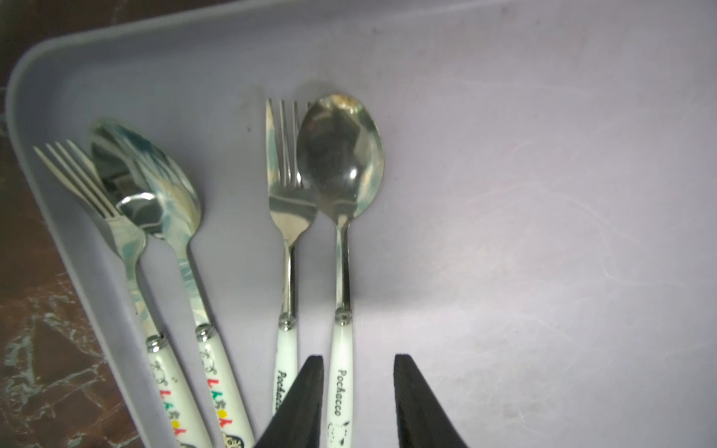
### Which ways, and how much each, should the gripper shift so its fingertips land on the fork seen at (287,209) in inches?
1.3 to the left, then 1.6 up, then 1.8 forward

### Given the gripper's current pointing direction, how far ahead of the fingertips is the spoon seen at (341,155) in inches? Just the number.
1.4

### vertical offset of the spoon seen at (341,155) from the tool axis in the gripper frame in inches?
2.6 up

